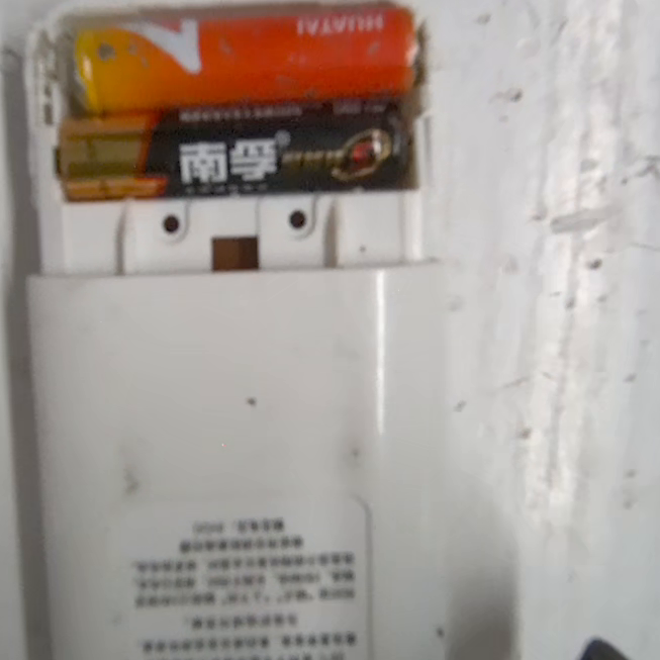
What displacement of the black battery at x=240, y=162, in camera-frame left/right, up/down and forward/back, would make it coincide with the remote control at x=225, y=513? Measure in millimetres.
2 to the left; 41 down; 3 forward
Is the glossy orange battery at x=240, y=57 down or up from the black battery at x=240, y=162 as it appears in the image?
up
